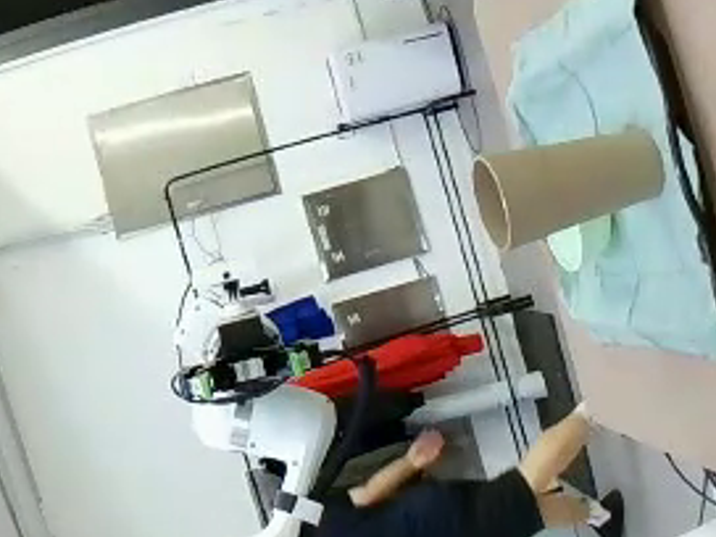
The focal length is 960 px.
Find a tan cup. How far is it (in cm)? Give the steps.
Position in the image: (538, 193)
Edges: (561, 145), (580, 221)
Span in the image = sqrt((580 - 561)^2 + (221 - 145)^2) = 78 px
Physical span ≈ 6.8 cm
Distance = focal length * physical span / span in the image = 960 * 6.8 / 78 = 83.7 cm
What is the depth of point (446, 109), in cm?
427.2
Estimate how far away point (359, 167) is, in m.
4.293
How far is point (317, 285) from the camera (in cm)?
430.7
